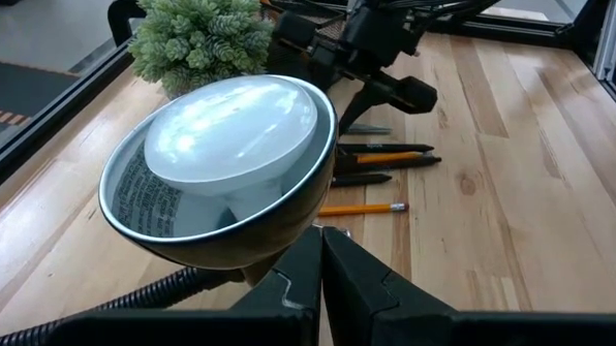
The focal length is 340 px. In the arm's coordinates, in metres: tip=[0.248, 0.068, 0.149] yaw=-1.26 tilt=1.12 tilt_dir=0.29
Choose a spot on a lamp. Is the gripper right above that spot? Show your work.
Lamp: at (223, 168)
Going straight down, the gripper lands: below the picture
Error right in the picture ≈ -0.043 m
Error up in the picture ≈ 0.049 m
Picture right, in the arm's axes = (cos(yaw), sin(yaw)) = (cos(-1.26), sin(-1.26)) = (0.306, -0.952)
Picture up, in the arm's axes = (-sin(yaw), cos(yaw)) = (0.952, 0.306)
Move = error right × picture right + error up × picture up = -0.043 × (0.306, -0.952) + 0.049 × (0.952, 0.306) = (0.033, 0.056) m
New position = tip + move = (0.248, 0.068) + (0.033, 0.056) = (0.281, 0.124) m
Length of the move = √(0.033² + 0.056²) = 0.065 m
Lined up (within 0.02 m)? 0.065 ≥ 0.02, so no
